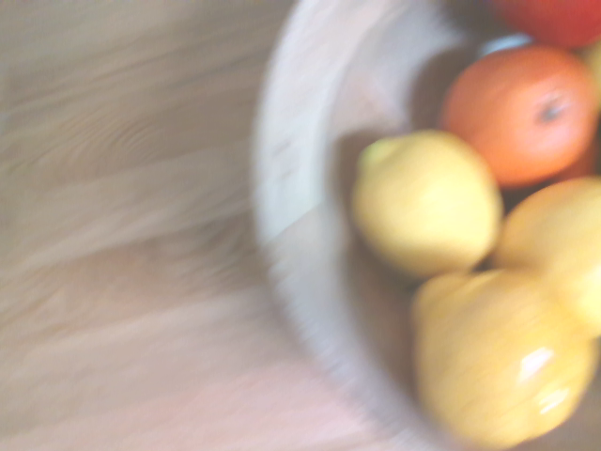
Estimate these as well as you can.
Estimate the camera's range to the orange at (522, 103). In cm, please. Depth: 31 cm.
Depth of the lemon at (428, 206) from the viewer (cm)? The depth is 30 cm.
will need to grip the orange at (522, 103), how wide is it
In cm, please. That'd be about 8 cm.
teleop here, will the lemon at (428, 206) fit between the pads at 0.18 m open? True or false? True.
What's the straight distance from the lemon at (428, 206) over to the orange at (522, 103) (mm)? Straight line: 79 mm.
